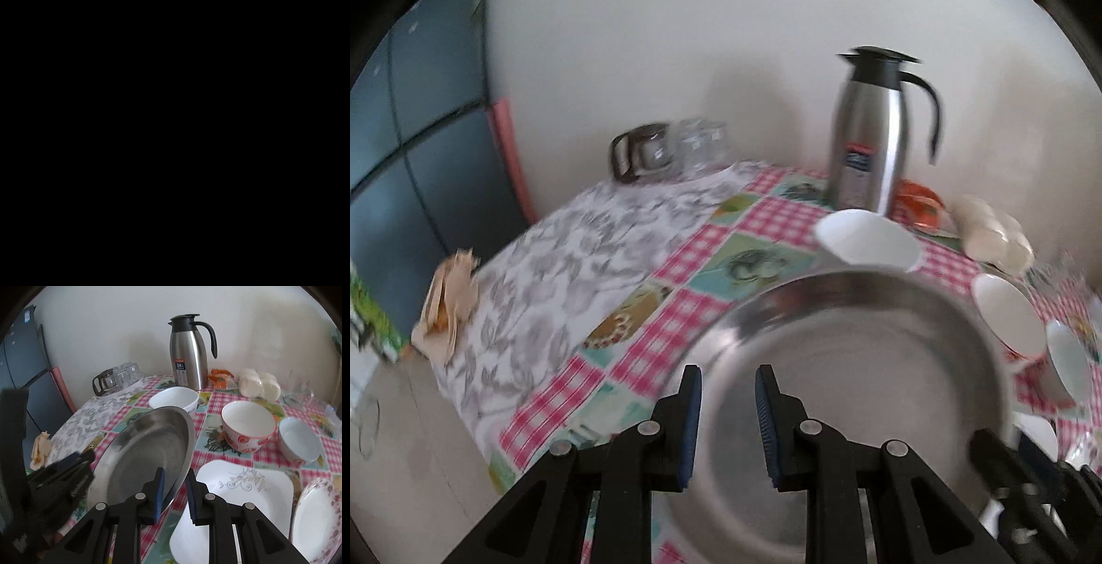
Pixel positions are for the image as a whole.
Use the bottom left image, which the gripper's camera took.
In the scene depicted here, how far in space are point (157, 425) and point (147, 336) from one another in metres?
0.584

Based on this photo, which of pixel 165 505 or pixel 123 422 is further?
pixel 123 422

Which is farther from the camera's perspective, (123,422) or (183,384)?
(183,384)

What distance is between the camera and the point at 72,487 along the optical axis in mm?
71

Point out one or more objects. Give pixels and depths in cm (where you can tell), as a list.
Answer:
- square plate (246, 500): 16.6 cm
- square bowl (175, 399): 34.9 cm
- flowered bowl (249, 426): 26.2 cm
- steel plate (147, 449): 18.6 cm
- small bowl (299, 438)
- flask (188, 354): 35.5 cm

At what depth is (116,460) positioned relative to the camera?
0.196m

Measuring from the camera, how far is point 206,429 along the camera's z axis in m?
0.297

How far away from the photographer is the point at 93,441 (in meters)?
0.339

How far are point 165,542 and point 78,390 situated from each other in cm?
143.4

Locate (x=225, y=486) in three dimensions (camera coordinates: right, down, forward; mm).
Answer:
(84, 80, 188)

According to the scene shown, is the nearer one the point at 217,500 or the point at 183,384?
the point at 217,500

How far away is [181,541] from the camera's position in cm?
12.9

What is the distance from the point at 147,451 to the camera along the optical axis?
183 millimetres

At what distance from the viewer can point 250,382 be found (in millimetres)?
321

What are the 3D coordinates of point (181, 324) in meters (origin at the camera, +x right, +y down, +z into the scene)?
(0.026, -0.348, 0.296)

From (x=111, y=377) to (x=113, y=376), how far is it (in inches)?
0.40

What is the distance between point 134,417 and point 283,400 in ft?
1.684

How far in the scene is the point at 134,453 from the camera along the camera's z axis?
192 millimetres
